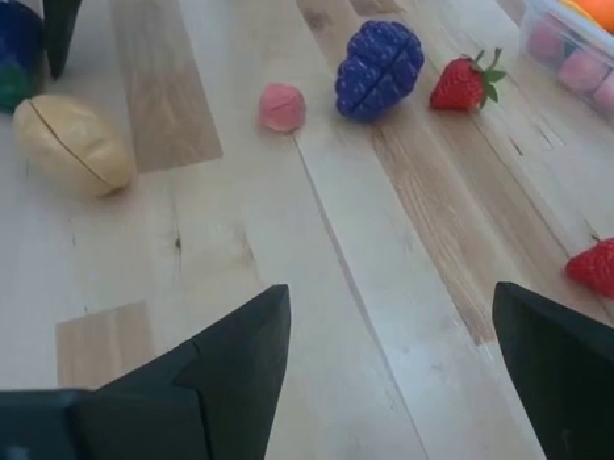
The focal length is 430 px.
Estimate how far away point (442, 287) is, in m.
0.221
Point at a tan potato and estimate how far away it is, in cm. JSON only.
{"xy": [71, 143], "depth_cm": 19.5}
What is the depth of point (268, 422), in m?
0.088
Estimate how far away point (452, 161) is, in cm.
26.8
